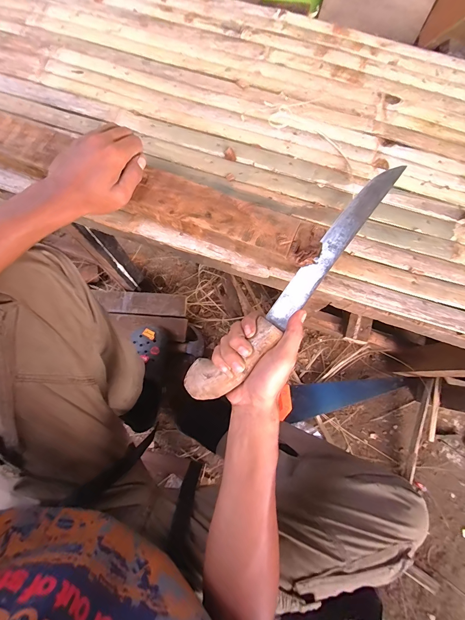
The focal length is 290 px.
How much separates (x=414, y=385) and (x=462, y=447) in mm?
184

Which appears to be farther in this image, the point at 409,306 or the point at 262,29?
the point at 262,29

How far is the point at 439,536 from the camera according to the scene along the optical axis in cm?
69.9

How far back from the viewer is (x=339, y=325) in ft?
2.442

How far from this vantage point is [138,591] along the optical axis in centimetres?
26.4

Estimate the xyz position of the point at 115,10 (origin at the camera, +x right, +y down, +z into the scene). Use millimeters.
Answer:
(-202, -518, 495)

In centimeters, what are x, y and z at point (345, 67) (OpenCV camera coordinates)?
(18.4, -39.3, 46.4)

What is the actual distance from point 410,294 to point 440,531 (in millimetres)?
703

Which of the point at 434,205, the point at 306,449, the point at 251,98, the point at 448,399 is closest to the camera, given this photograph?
the point at 434,205

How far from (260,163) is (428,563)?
37.77 inches

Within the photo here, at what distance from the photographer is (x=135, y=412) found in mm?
675

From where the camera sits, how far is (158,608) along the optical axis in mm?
257

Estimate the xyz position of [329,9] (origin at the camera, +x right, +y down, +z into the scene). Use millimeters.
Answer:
(318, -985, 941)

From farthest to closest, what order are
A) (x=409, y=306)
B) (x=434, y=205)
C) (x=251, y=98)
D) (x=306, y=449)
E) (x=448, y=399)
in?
(x=448, y=399)
(x=306, y=449)
(x=251, y=98)
(x=434, y=205)
(x=409, y=306)

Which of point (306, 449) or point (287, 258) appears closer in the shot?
point (287, 258)

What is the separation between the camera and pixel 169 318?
0.763m

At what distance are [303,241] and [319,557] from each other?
0.447 meters

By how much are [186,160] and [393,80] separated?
36.0cm

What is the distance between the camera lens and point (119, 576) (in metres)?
0.266

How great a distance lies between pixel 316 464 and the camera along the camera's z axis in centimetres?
52.9

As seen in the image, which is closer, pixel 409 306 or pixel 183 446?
pixel 409 306

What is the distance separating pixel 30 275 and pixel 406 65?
0.647m

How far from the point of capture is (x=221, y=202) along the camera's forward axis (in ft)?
1.183
